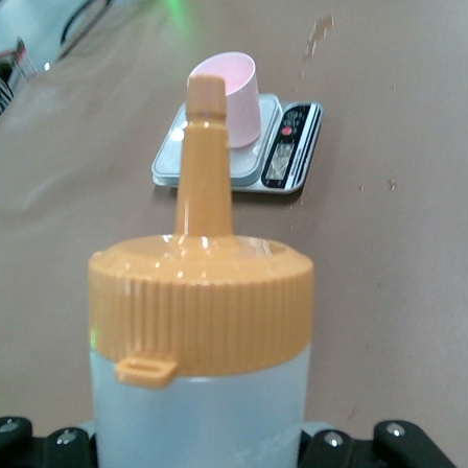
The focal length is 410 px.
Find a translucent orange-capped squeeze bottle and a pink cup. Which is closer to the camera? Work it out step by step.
Translucent orange-capped squeeze bottle: at (201, 308), depth ≈ 7.1 cm
Pink cup: at (235, 67), depth ≈ 43.7 cm
Compare the depths: 7.1 < 43.7
Answer: translucent orange-capped squeeze bottle
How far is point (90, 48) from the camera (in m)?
0.832
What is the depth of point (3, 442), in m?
0.099
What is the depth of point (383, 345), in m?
0.358
